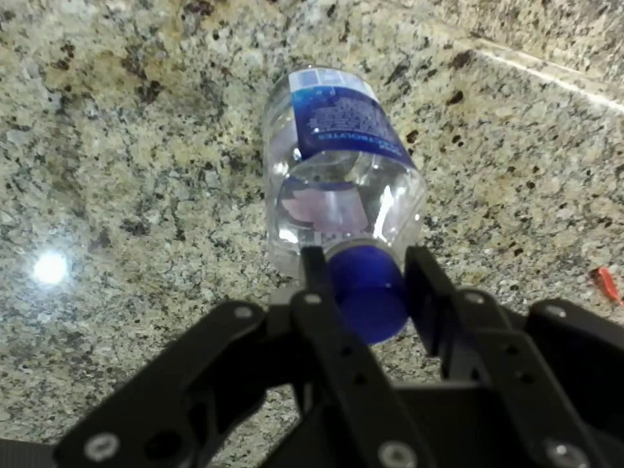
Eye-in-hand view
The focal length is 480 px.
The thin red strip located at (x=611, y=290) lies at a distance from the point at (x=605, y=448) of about 39.7 centimeters.
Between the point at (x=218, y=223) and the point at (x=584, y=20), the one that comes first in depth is the point at (x=218, y=223).
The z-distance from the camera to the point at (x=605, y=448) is 8.4 centimeters.
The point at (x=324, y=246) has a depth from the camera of 18.1 centimeters.
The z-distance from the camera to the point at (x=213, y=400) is 10.2 centimeters.
